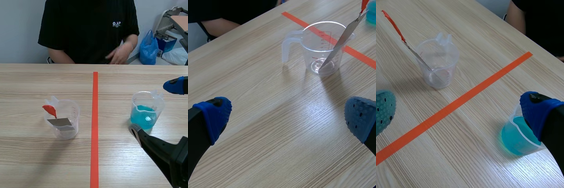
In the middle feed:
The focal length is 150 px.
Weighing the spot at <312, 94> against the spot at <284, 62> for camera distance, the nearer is the spot at <312, 94>.
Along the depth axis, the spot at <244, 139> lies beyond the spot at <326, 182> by 0.064 m.
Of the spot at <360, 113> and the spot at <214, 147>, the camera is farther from the spot at <214, 147>.
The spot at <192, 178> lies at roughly 0.269 m from the camera.
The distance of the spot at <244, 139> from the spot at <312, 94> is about 0.167 m.
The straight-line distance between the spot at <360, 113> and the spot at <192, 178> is 0.308 m.
